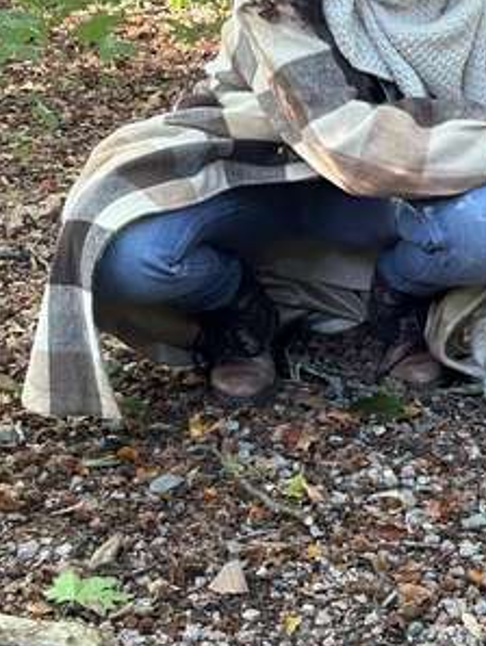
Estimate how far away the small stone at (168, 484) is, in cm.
325.4
